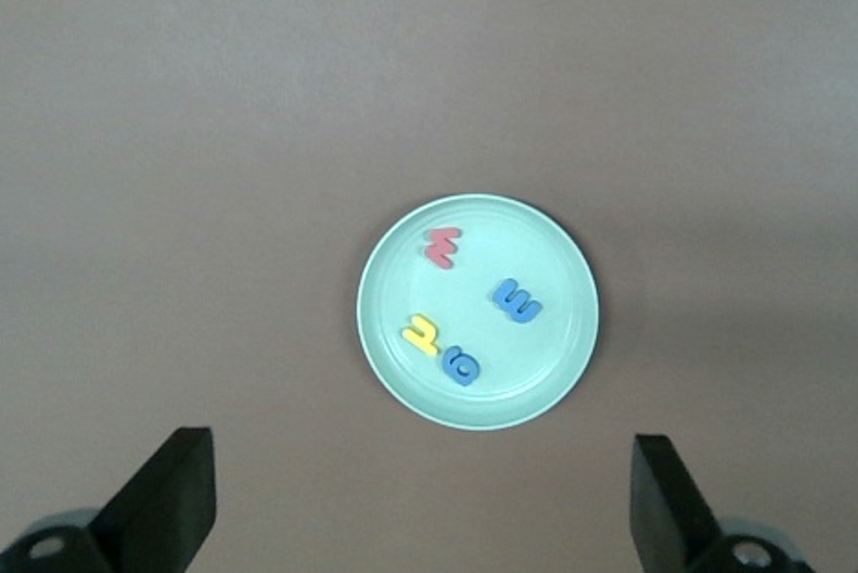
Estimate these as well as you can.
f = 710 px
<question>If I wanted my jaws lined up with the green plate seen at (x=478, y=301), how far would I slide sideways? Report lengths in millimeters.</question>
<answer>right by 16 mm</answer>
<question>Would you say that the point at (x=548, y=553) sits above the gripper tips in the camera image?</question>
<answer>no</answer>
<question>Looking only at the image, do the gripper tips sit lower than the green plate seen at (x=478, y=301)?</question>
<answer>yes</answer>
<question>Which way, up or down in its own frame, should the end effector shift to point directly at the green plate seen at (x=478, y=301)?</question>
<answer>down</answer>
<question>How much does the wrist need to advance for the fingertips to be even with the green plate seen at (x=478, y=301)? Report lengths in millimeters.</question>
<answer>approx. 435 mm</answer>
